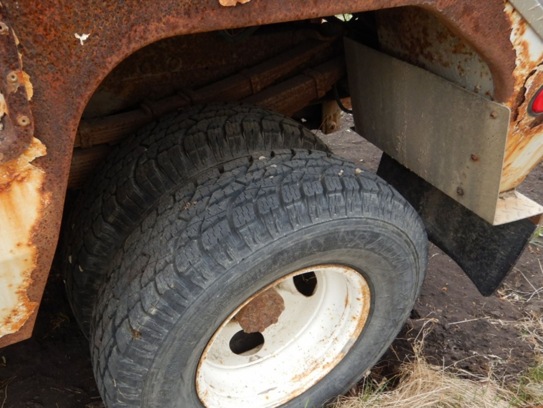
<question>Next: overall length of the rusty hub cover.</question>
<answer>Probably 0.1 m.</answer>
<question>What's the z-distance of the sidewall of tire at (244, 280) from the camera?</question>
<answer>1.4 m, roughly.</answer>
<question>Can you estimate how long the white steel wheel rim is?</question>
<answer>Maybe 0.5 m.</answer>
